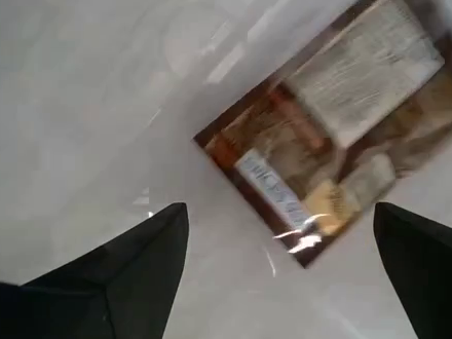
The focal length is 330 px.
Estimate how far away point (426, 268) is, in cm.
7.9
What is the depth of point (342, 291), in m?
0.166
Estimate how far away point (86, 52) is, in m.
0.139
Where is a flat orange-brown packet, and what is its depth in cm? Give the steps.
Position in the image: (350, 127)
Opposite edges: (300, 50), (402, 173)
Size in pixels = sqrt((402 - 300)^2 + (173 - 50)^2) = 160 px
True size ≈ 7.3 cm
Depth = focal length * true size / size in pixels = 330 * 7.3 / 160 = 15.1 cm
